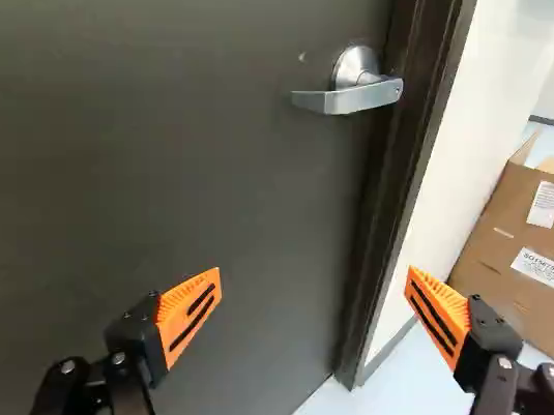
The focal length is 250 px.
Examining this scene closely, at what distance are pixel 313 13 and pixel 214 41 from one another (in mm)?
120

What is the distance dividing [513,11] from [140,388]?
2.128 ft

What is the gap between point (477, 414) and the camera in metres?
0.073

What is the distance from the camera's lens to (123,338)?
0.375 ft

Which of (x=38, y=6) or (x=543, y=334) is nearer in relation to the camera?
(x=38, y=6)

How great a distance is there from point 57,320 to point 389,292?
2.113ft

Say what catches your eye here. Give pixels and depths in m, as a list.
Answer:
- dark door (153, 166): 0.265 m

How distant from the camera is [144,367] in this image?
4.49 inches

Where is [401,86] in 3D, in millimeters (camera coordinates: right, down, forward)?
(154, -151, 294)

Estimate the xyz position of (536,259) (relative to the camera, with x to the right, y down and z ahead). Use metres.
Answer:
(0.921, 0.182, 0.748)

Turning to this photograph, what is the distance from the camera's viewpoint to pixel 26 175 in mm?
215

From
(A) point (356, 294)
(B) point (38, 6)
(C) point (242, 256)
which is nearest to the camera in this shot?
(B) point (38, 6)

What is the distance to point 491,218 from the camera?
840 mm

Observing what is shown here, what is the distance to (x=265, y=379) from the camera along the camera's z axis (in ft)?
1.895

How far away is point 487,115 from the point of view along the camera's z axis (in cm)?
47.8

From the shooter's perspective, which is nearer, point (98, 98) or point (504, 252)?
point (98, 98)

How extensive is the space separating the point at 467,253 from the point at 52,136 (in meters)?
1.254

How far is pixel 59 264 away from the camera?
10.15 inches
